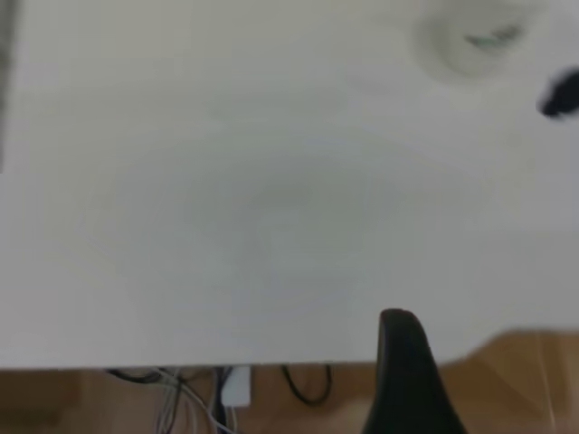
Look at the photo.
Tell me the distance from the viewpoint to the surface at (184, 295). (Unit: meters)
Somewhere near 0.465 meters.
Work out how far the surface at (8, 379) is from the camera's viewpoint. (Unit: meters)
Looks like 1.226 meters.
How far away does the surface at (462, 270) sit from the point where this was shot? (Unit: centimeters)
Around 46.4 centimeters.
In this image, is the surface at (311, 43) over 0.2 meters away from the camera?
Yep.
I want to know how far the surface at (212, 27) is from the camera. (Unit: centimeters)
The camera is 55.5 centimeters from the surface at (212, 27).
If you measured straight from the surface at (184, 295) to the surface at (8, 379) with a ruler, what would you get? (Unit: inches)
That's roughly 38.3 inches.
